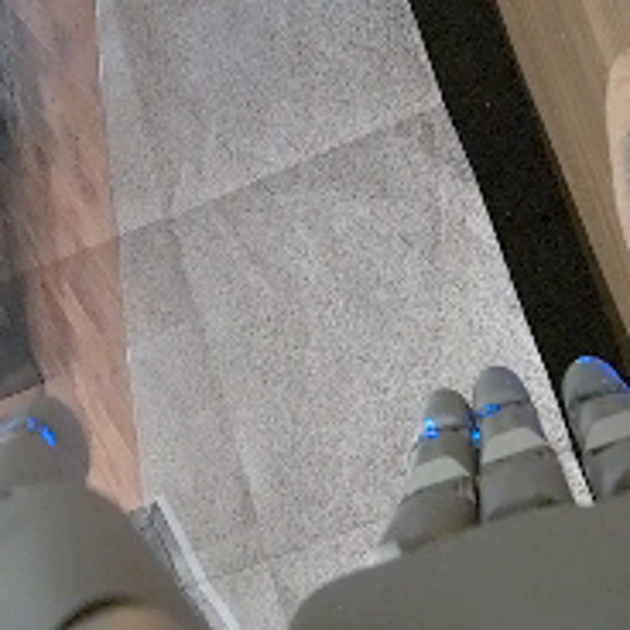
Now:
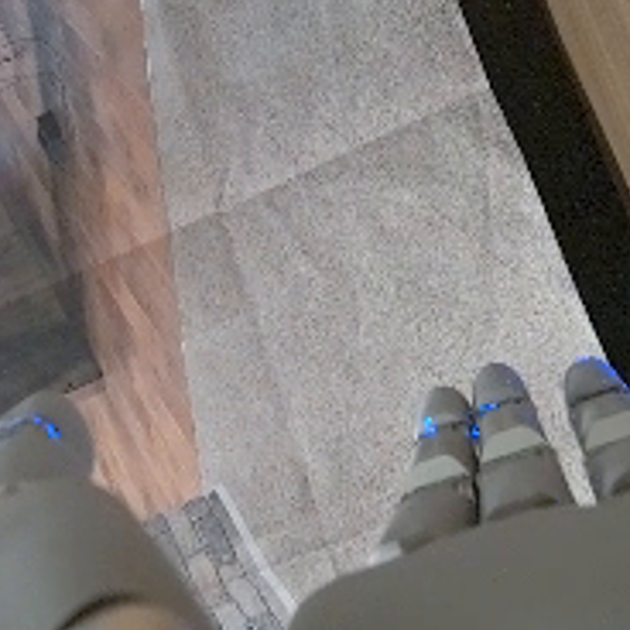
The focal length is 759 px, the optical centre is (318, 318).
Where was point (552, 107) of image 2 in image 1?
[506, 125]
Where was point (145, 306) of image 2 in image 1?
[90, 311]
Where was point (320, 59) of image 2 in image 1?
[274, 66]
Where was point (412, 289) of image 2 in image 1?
[361, 303]
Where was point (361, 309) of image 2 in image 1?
[309, 322]
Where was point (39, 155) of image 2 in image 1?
out of view
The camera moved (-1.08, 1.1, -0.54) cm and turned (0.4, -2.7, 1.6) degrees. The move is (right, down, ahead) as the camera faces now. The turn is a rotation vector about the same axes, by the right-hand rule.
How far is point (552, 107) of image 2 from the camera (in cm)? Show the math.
In image 1: (506, 125)
Lens distortion: small, but non-square pixels can throw off triangulation
Depth ≈ 51.6 cm
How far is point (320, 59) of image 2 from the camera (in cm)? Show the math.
In image 1: (274, 66)
Lens distortion: small, but non-square pixels can throw off triangulation
Depth ≈ 53.0 cm
